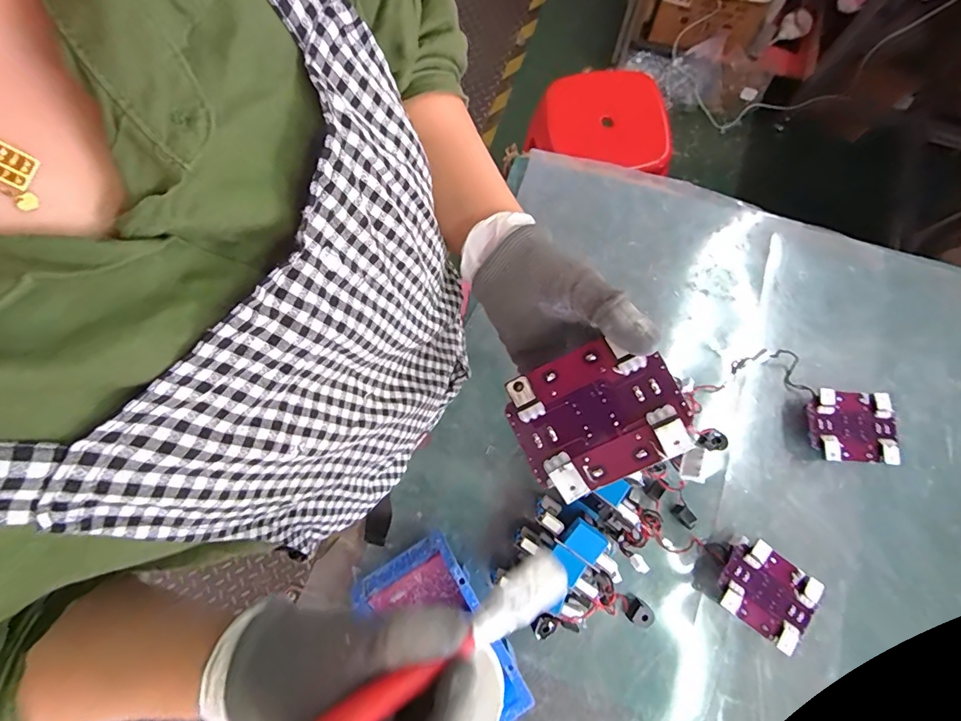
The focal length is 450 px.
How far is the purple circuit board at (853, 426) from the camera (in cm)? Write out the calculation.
Edges: (807, 426), (896, 426)
Actual size ≈ 10.7 cm
Apparent size = 896 - 807 = 89 px
Distance from the camera = focal length × actual size / apparent size = 450 × 10.7 / 89 = 54.1 cm
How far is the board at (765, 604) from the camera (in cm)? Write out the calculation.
Edges: (725, 551), (813, 615)
Actual size ≈ 11.7 cm
Apparent size = √((813 - 725)² + (615 - 551)²) = 109 px
Distance from the camera = focal length × actual size / apparent size = 450 × 11.7 / 109 = 48.3 cm
